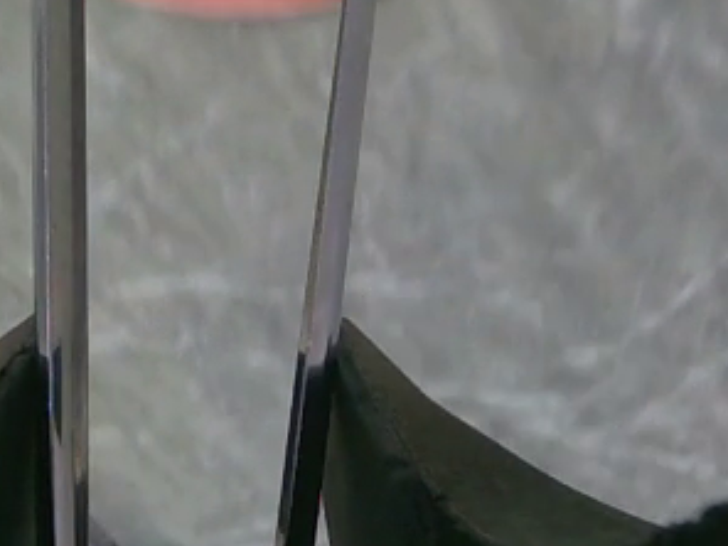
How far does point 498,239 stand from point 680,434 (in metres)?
0.120

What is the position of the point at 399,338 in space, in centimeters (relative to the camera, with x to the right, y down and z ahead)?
(1.3, 2.5, 38.7)

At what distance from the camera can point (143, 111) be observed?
33.5cm

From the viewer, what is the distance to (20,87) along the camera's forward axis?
0.327 metres

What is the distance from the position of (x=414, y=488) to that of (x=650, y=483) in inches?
14.55

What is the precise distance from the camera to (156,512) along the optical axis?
427 millimetres

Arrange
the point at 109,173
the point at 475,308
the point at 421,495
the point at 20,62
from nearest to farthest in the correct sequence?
the point at 421,495 → the point at 20,62 → the point at 109,173 → the point at 475,308

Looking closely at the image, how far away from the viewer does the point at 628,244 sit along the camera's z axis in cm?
37.1

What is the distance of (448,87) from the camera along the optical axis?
13.27 inches

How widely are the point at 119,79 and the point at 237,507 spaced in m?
0.199

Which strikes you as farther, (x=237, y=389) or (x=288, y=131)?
(x=237, y=389)

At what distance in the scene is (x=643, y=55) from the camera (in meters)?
0.336

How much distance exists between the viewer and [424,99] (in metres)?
0.339

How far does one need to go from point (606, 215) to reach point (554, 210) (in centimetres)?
1.9

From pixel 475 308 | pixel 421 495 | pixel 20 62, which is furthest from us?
pixel 475 308

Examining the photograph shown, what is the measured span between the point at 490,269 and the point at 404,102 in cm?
7.5

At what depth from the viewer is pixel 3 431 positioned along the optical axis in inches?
4.09

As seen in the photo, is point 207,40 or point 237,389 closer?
point 207,40

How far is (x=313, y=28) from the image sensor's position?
32.3 cm

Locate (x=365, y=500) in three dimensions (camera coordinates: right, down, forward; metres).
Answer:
(0.000, 0.022, 0.097)

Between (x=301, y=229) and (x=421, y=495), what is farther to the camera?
(x=301, y=229)

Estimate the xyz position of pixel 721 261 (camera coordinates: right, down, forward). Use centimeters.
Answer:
(13.0, -0.5, 37.7)

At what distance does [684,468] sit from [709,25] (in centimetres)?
18.8
